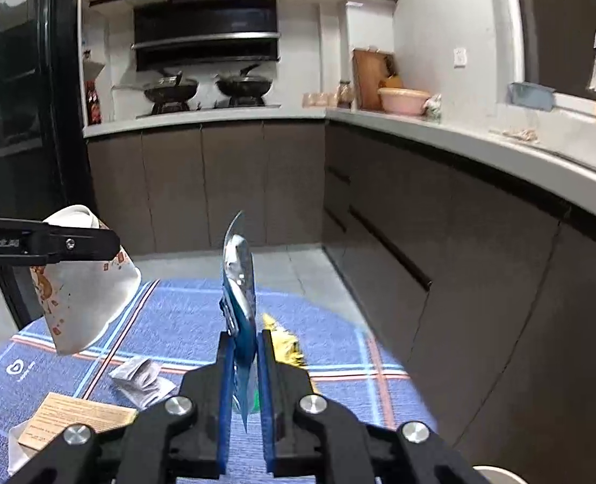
> What's the distance from my viewpoint to the thin blue foil wrapper located at x=241, y=276? Roughly is fine. Use a full sentence.
The thin blue foil wrapper located at x=241, y=276 has a depth from the camera of 12 centimeters.
> Could you figure out which of point x=309, y=7 and point x=465, y=193 is farther away? Use a full sentence.
Looking at point x=309, y=7 and point x=465, y=193, the one further back is point x=309, y=7.
> Report the depth value at point x=29, y=208. Roughly is fine. Use a full sentence.
The range from the camera to point x=29, y=208 is 108 centimeters.
